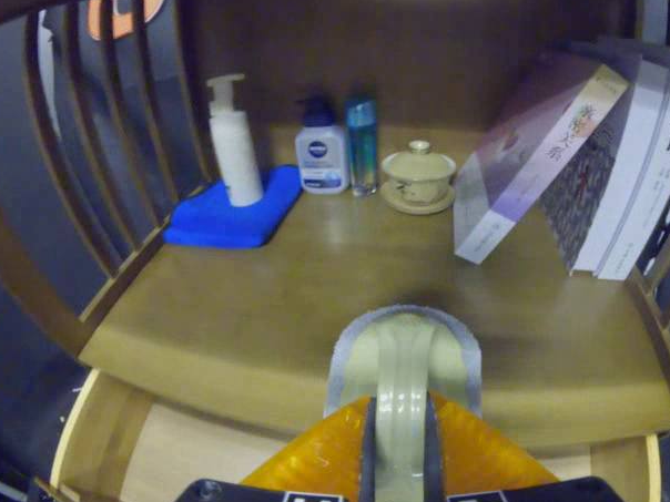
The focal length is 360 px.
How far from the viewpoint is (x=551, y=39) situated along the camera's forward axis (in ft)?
0.861

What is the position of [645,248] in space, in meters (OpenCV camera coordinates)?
(0.297, -0.004, 0.250)

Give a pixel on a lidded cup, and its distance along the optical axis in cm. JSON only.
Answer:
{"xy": [417, 174], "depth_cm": 35.8}

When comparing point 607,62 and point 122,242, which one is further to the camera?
point 122,242

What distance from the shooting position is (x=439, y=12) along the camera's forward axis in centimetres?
28.2

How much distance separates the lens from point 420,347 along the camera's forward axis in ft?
0.447

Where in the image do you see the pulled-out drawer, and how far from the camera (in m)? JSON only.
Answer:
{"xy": [172, 457], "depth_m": 0.293}

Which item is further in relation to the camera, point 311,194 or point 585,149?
point 311,194

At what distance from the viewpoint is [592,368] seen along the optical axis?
0.680ft

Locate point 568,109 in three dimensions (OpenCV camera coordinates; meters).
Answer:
(0.162, -0.122, 0.198)

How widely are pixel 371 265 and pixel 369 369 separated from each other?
0.199 meters

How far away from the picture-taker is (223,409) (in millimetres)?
231

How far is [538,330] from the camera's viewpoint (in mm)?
249

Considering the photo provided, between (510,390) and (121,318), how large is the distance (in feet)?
1.174

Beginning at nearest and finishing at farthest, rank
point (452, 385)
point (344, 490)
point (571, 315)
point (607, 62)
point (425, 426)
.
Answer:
point (344, 490) → point (425, 426) → point (452, 385) → point (607, 62) → point (571, 315)

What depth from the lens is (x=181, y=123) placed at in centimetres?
41.8

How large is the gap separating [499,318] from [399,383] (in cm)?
18.2

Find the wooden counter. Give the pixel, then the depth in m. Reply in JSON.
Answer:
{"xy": [239, 318], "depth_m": 0.300}

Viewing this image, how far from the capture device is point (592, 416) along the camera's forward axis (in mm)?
176

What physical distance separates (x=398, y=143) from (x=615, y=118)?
260 millimetres
